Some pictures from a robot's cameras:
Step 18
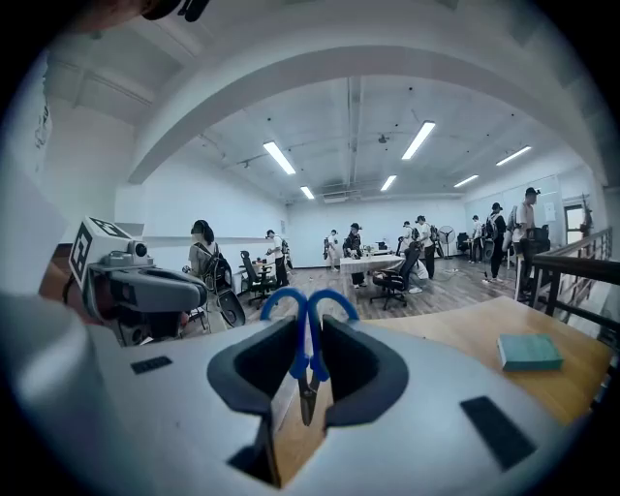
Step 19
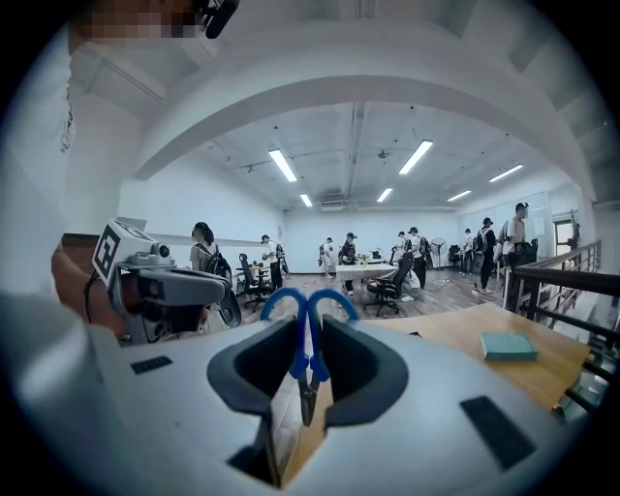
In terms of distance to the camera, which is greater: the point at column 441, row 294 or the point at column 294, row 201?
The point at column 294, row 201.
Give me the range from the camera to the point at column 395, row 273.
Around 2.51 m.
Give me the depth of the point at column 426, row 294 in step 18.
Around 2.27 m.
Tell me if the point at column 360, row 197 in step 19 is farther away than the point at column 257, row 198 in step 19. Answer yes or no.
Yes.
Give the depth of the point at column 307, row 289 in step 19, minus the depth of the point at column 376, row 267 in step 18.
1.73 m.
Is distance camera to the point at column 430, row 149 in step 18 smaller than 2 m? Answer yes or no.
No.
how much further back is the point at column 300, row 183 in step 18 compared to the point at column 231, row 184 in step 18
Around 1.74 m.
